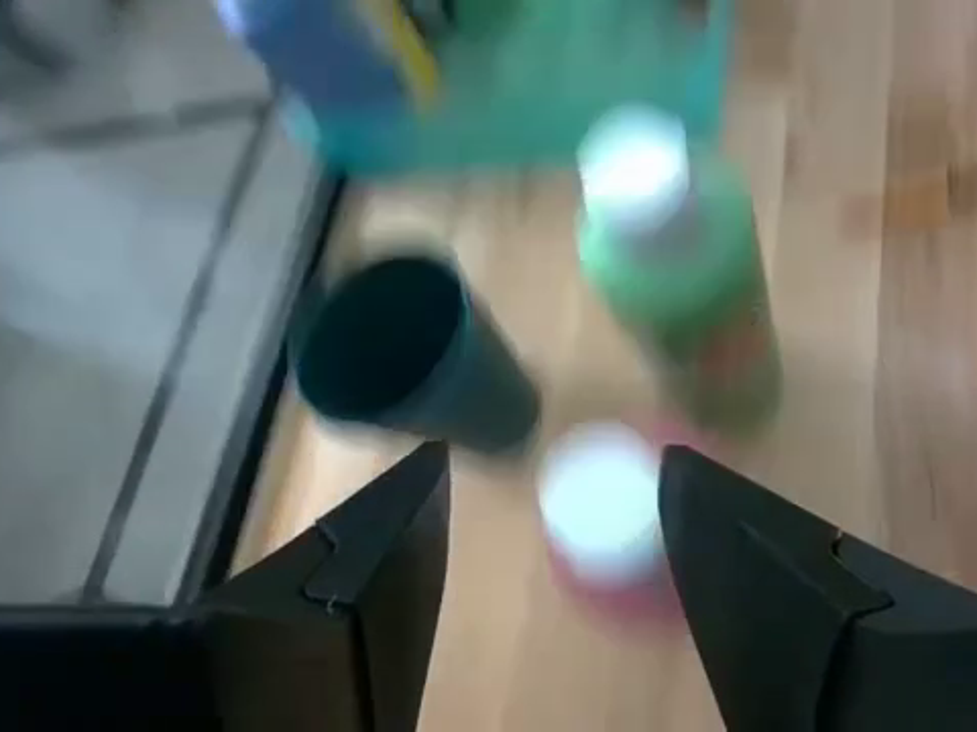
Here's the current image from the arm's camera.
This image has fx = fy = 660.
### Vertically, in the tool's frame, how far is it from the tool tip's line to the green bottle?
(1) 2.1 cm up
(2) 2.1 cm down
1

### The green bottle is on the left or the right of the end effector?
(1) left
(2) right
2

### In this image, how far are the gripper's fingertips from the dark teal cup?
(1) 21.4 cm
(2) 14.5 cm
1

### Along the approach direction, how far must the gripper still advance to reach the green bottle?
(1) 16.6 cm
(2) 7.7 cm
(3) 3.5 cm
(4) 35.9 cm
2

